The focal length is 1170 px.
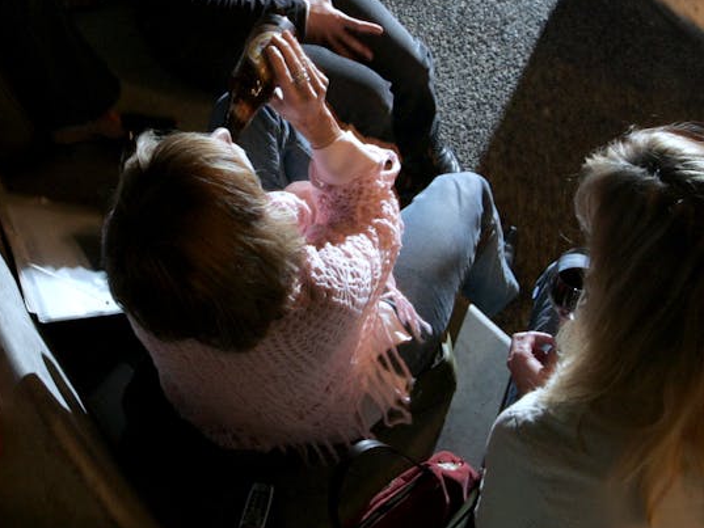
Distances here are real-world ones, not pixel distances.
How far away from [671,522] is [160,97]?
178 centimetres

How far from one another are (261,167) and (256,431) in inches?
26.8

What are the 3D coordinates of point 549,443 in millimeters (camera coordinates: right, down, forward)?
(289, 264, 1821)

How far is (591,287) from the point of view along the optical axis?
5.95ft

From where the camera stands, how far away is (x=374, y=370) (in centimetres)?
228

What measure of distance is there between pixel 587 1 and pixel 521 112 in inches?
19.4

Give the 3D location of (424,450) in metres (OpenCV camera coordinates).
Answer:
(0.15, 0.40, 2.60)

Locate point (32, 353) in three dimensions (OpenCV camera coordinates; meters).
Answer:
(-0.66, 0.19, 2.39)

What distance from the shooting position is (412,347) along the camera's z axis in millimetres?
2448

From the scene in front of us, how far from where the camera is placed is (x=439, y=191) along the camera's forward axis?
8.94ft

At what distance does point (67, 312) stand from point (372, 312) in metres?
0.77

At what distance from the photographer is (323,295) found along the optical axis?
79.4 inches

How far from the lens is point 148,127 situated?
9.94 ft

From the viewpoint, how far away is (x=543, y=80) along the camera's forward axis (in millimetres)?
3549

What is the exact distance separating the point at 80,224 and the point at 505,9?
1.59 m

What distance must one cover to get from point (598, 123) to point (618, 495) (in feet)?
6.13

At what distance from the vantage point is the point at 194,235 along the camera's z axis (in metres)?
1.82

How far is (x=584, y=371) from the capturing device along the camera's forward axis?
1.80m
